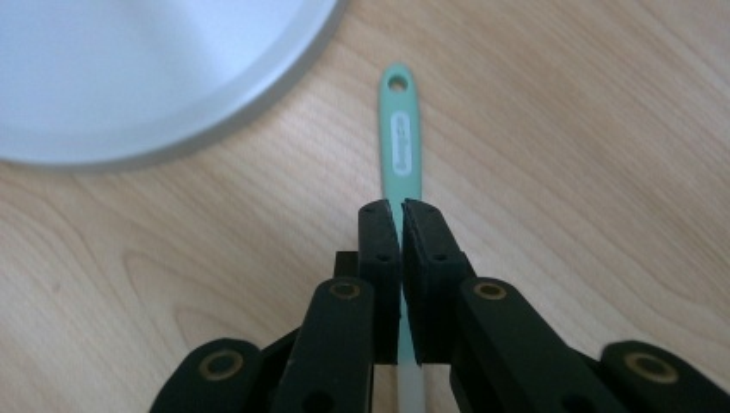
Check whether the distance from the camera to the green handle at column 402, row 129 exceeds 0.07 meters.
yes
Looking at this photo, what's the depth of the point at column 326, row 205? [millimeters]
143 millimeters
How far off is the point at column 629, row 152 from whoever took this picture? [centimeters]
14.7 centimeters
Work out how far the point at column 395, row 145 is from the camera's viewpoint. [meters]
0.143 meters
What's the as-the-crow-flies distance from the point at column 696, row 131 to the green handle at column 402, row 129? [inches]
4.7 inches
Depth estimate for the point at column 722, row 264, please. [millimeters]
142 millimeters
